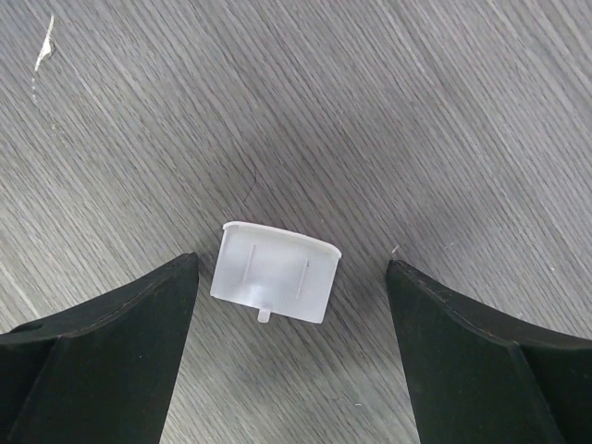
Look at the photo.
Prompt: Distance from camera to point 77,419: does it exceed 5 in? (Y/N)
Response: N

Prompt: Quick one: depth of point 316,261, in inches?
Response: 6.0 in

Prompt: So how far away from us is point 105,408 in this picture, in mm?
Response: 79 mm

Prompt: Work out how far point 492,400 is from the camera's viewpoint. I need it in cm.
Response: 6.9 cm

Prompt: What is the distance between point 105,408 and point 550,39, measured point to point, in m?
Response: 0.195 m

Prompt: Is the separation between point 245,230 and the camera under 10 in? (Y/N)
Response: Y

